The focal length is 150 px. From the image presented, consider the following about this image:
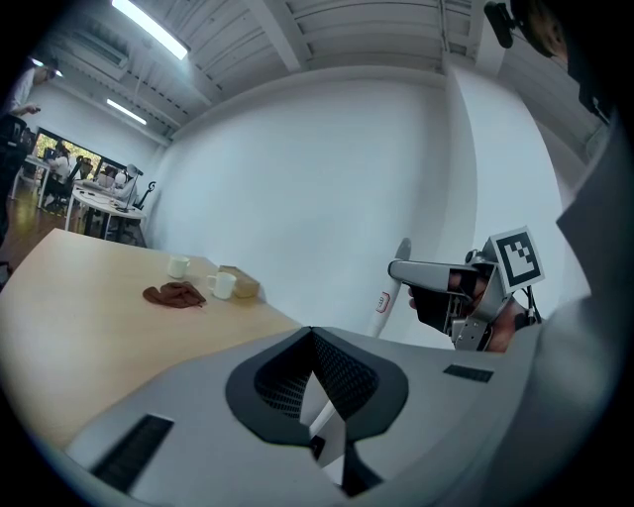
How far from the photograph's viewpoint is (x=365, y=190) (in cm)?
66.9

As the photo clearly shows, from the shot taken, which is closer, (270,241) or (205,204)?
(270,241)

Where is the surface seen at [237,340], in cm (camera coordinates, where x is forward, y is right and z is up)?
(40.8, -25.2, -28.8)

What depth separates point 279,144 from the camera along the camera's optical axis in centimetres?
91.8

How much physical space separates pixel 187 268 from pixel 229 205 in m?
0.541

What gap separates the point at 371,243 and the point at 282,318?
1.783 feet

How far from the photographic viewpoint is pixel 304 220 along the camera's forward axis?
0.756 metres

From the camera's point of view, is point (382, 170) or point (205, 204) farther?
point (205, 204)

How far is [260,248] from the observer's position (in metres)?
0.831

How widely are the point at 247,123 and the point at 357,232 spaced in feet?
5.162

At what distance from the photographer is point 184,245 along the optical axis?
3.870ft

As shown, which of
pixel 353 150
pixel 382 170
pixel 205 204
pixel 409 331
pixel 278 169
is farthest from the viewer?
pixel 205 204

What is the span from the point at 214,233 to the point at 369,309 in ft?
3.773

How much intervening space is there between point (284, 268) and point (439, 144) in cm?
107.6

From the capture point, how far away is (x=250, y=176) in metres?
0.963

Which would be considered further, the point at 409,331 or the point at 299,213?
the point at 299,213

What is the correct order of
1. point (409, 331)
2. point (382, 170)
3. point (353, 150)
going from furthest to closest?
point (353, 150) → point (382, 170) → point (409, 331)

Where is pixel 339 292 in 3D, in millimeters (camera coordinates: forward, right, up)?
(647, 106, -185)

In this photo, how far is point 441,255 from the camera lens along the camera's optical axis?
1.699 feet

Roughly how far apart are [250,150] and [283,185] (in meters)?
0.590

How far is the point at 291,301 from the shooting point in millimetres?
719

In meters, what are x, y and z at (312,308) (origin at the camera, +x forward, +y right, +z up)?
(0.678, -0.014, -0.271)

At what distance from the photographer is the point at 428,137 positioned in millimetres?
581
